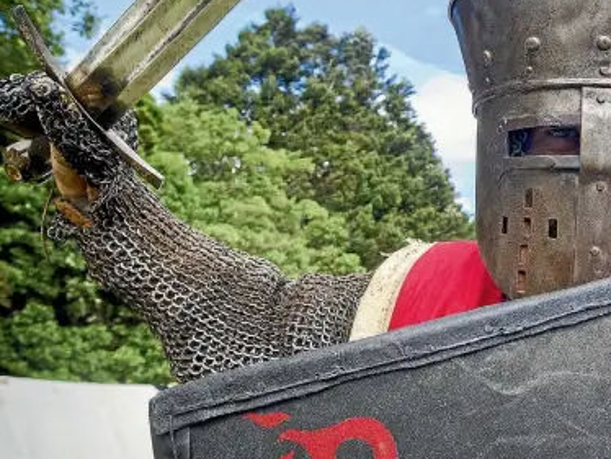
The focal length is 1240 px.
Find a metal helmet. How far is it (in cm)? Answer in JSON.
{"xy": [587, 92], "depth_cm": 99.5}
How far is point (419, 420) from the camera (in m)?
0.839
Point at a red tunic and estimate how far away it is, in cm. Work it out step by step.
Location: (445, 285)
Endpoints: (392, 312), (484, 267)
Span in pixels = √((484 − 392)² + (312 − 267)²) = 102 px
Real span ≈ 9.4 cm
Distance from the camera = focal length × real span ÷ span in pixels = 1240 × 9.4 ÷ 102 = 114.3 cm
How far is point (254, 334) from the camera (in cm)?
120.3
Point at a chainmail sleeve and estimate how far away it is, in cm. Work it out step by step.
Location: (206, 286)
Endpoints: (56, 221), (340, 342)
Span in pixels = √((340 − 56)² + (342 − 221)²) = 309 px
Real span ≈ 30.8 cm
Distance from the camera = focal length × real span ÷ span in pixels = 1240 × 30.8 ÷ 309 = 123.6 cm
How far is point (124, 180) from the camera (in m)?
1.243
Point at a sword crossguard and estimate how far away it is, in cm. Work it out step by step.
Location: (41, 152)
Endpoints: (12, 8), (154, 187)
Span in pixels = √((154 − 12)² + (187 − 8)²) = 228 px
Real span ≈ 21.3 cm
Distance from the camera = focal length × real span ÷ span in pixels = 1240 × 21.3 ÷ 228 = 115.8 cm
